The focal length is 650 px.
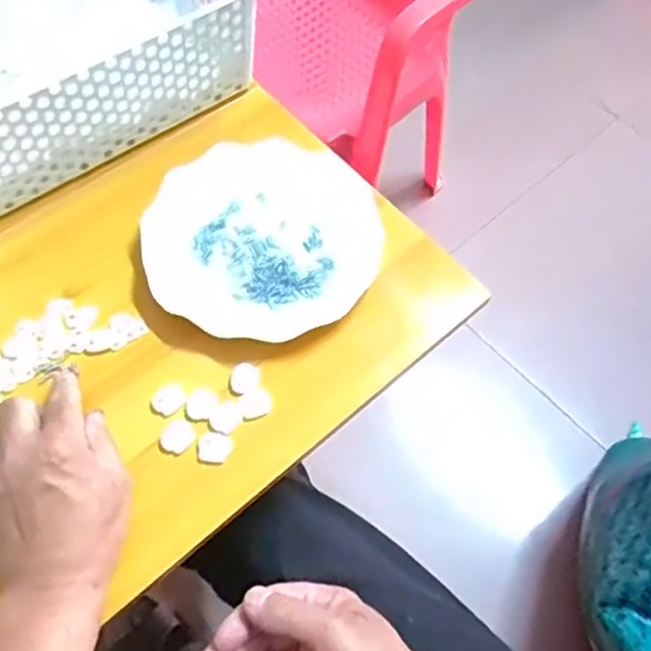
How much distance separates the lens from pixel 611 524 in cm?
75.0

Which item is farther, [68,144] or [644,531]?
[644,531]

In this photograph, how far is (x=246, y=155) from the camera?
0.549m

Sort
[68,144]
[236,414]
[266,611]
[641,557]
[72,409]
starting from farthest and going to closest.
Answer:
[641,557] → [68,144] → [236,414] → [72,409] → [266,611]

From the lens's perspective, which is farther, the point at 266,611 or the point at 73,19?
the point at 73,19

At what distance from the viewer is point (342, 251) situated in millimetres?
521

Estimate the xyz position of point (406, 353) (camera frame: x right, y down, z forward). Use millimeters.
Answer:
(73, 25, 583)

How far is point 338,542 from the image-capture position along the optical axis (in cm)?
51.9

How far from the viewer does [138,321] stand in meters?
0.495

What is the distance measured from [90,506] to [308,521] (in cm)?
19.1

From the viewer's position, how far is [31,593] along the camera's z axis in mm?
359

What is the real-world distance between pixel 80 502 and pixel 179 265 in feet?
0.651

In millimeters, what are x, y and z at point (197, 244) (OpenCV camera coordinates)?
(-103, -65, 522)

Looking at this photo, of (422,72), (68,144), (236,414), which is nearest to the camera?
(236,414)

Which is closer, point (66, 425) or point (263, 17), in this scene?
point (66, 425)

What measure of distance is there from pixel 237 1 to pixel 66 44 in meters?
0.184

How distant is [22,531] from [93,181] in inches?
12.04

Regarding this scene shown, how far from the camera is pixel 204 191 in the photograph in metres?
0.537

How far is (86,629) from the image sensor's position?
1.174 ft

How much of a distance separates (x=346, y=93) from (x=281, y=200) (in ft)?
1.320

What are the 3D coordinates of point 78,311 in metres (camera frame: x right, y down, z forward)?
(-0.188, -0.011, 0.493)

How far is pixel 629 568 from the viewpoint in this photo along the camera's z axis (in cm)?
69.9

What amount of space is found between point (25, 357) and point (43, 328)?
0.087ft
